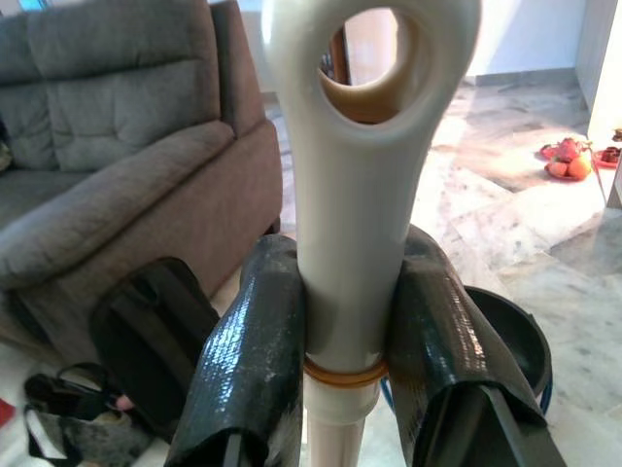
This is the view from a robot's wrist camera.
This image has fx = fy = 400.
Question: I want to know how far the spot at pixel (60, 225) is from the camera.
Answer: About 824 mm.

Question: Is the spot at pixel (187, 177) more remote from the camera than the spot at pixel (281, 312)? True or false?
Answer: True.

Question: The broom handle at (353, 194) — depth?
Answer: About 62 mm.

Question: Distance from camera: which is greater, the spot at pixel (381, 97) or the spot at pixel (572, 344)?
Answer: The spot at pixel (572, 344).

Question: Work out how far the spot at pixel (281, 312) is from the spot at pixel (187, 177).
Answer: About 978 mm.

